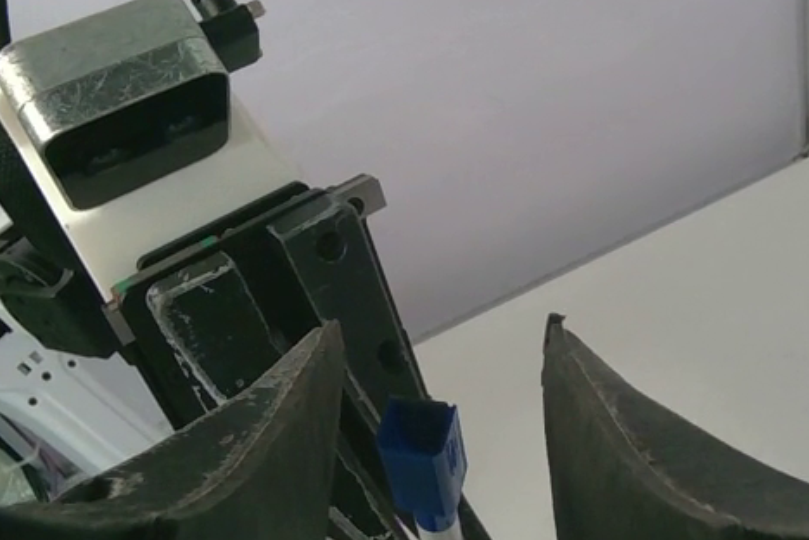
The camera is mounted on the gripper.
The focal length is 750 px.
From where the picture was taken, the dark blue pen cap is about 13.3 centimetres away.
Compared with the fingertips, the dark blue pen cap sits off to the side by 0.4 centimetres left.
